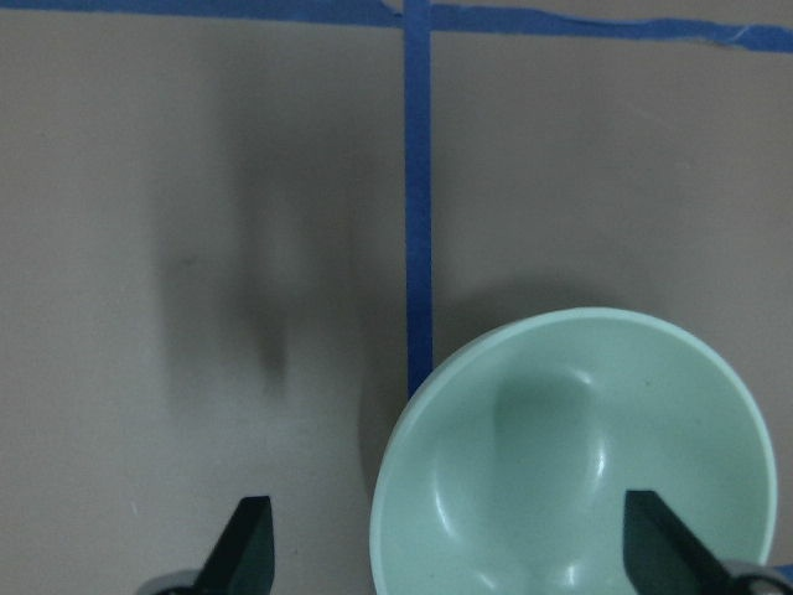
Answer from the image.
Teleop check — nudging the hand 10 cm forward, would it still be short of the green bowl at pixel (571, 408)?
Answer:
No
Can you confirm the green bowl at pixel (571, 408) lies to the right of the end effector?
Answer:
Yes
